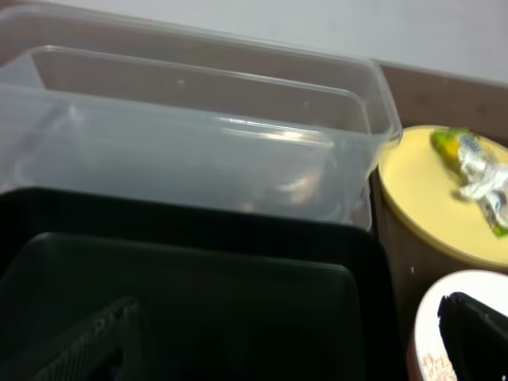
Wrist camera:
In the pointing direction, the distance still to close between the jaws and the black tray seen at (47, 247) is 13.2 cm.
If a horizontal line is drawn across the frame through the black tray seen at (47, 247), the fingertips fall below it.
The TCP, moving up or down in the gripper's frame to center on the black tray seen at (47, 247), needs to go 7.3 cm down.
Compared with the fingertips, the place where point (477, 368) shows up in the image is lower.
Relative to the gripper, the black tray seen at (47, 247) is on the left.
